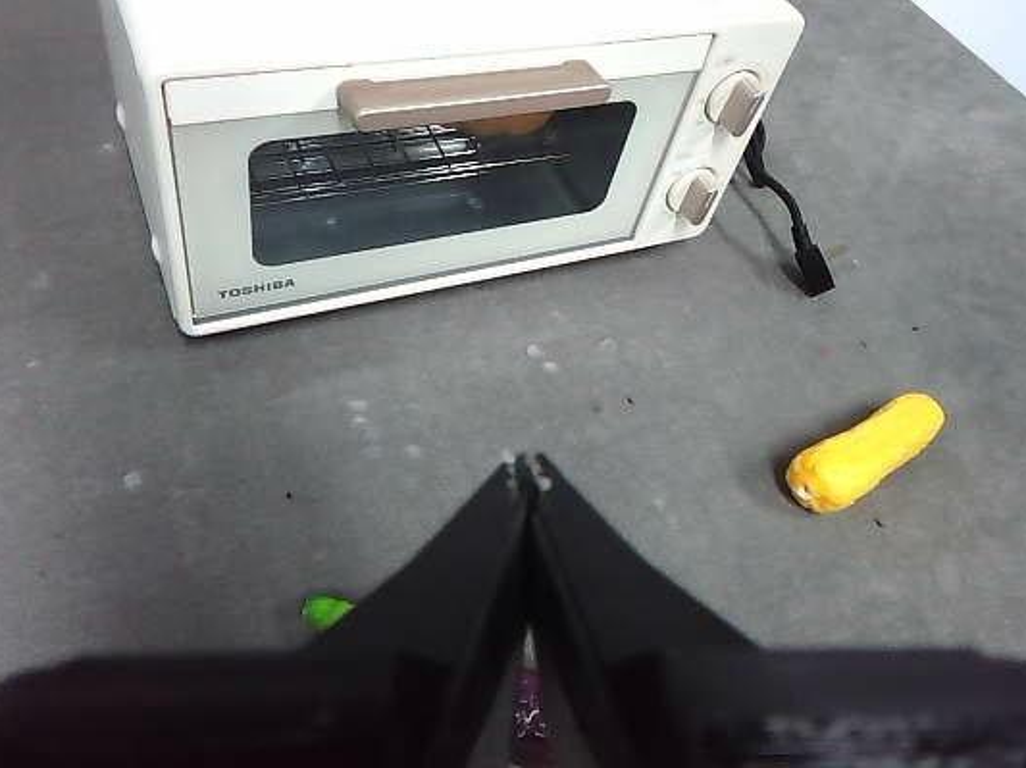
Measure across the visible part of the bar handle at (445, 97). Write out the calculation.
Real size ≈ 13.6 cm
Edges: (340, 107), (606, 83)
Apparent size = √((606 - 340)² + (107 - 83)²) = 267 px
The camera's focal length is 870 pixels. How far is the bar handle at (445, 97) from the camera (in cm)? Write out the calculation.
Depth = focal length · real size / apparent size = 870 · 13.6 / 267 = 44.3 cm
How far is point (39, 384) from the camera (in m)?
0.484
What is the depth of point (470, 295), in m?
0.592
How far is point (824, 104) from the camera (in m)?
0.849
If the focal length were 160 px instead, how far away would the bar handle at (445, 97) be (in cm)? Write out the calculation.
Depth = focal length · real size / apparent size = 160 · 13.6 / 267 = 8.1 cm
